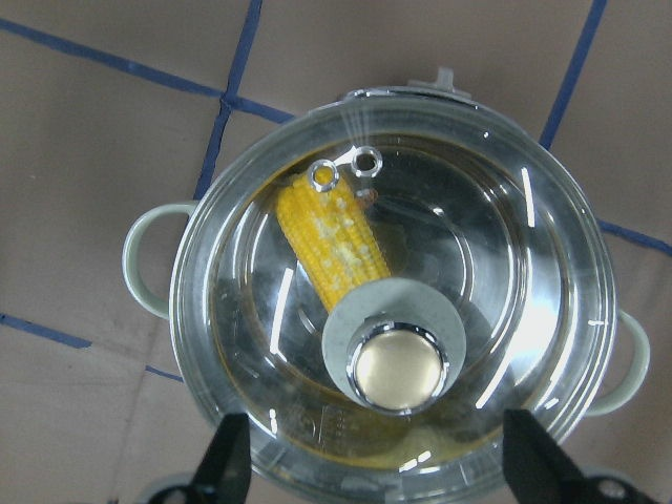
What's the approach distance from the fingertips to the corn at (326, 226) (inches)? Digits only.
5.5
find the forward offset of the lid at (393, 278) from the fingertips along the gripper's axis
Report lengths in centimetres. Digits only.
7.2
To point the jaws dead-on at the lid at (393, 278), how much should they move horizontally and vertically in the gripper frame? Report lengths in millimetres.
right: 14 / up: 38
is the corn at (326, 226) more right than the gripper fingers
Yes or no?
no
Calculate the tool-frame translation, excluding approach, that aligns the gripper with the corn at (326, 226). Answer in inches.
left: 0.8 / up: 2.3
